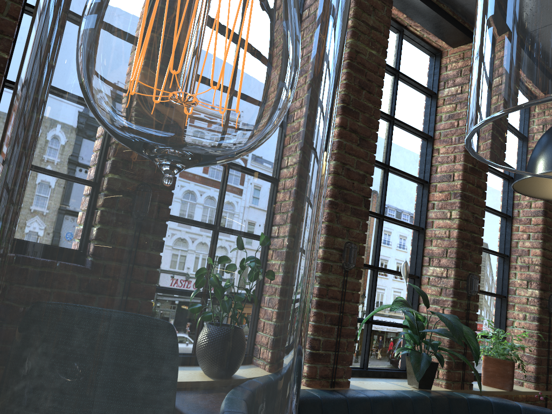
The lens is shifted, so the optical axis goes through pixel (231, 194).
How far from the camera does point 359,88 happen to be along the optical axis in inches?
106

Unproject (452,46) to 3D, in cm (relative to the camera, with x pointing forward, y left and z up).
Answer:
(351, -163, 109)

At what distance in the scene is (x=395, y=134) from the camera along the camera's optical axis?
3.30 meters

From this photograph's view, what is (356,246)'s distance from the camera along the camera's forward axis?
8.22ft

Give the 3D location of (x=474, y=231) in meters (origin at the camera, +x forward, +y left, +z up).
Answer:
(3.27, -1.68, -0.25)

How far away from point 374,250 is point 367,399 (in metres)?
1.04

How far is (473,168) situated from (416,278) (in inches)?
33.6

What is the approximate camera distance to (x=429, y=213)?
337cm

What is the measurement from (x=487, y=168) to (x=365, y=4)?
5.09ft

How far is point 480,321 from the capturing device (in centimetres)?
378

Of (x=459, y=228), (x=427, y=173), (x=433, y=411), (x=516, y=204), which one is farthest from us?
(x=516, y=204)

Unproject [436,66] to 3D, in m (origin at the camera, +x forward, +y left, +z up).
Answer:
(3.59, -1.56, 0.97)

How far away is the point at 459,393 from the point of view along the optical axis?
288 centimetres

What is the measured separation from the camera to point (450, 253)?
3172 millimetres

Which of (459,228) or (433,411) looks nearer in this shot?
(433,411)

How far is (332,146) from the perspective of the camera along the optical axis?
258 centimetres

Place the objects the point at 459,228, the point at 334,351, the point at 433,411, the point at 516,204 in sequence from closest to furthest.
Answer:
1. the point at 334,351
2. the point at 433,411
3. the point at 459,228
4. the point at 516,204

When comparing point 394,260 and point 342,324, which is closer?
point 342,324

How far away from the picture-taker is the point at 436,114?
3514mm

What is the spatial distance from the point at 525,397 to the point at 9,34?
4108 millimetres

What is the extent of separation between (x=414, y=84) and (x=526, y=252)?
5.78ft

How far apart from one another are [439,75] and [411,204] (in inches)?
40.5
